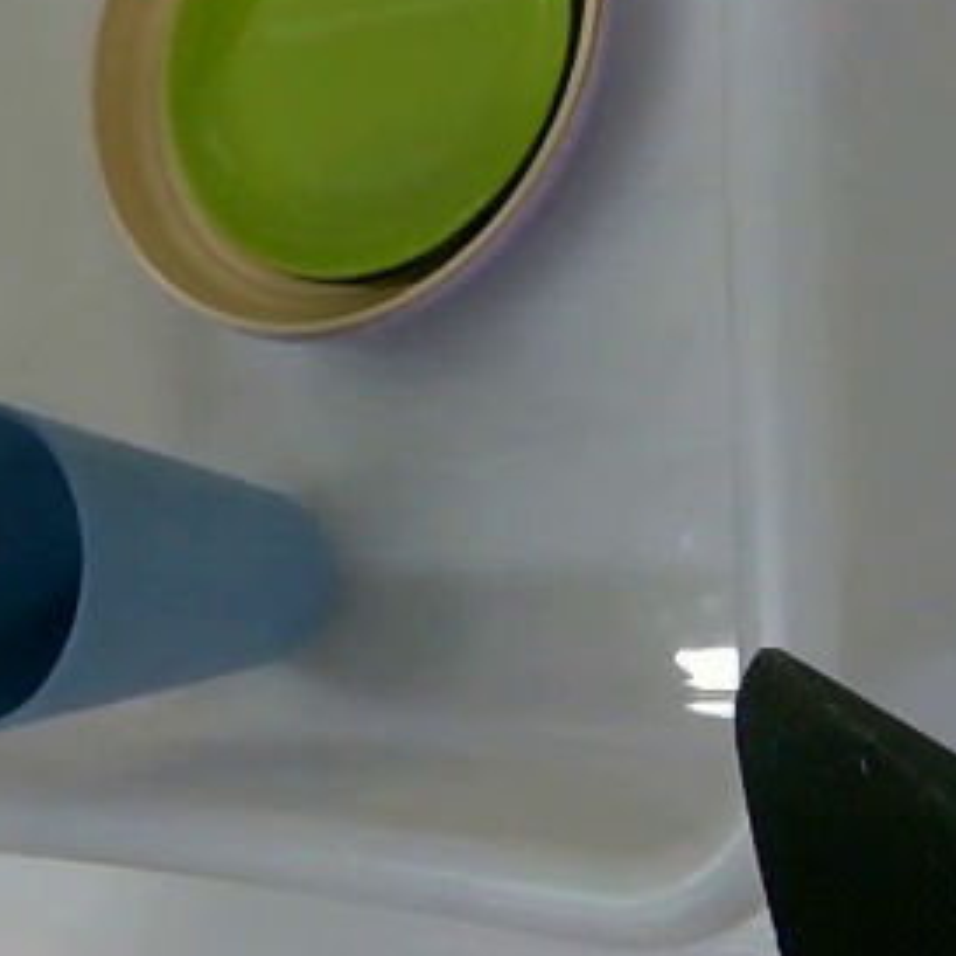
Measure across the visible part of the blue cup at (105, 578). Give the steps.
Real size ~ 7.3 cm
Opposite edges: (83, 709), (128, 447)
Size in the image = sqrt((128 - 83)**2 + (709 - 447)**2) = 266 px
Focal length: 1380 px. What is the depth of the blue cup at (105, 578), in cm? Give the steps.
Depth = focal length * real size / size in the image = 1380 * 7.3 / 266 = 37.9 cm
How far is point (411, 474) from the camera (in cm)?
45.8
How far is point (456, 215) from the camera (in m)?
0.424
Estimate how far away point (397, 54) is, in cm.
44.4
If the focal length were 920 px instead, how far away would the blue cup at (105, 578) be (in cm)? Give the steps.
Depth = focal length * real size / size in the image = 920 * 7.3 / 266 = 25.2 cm
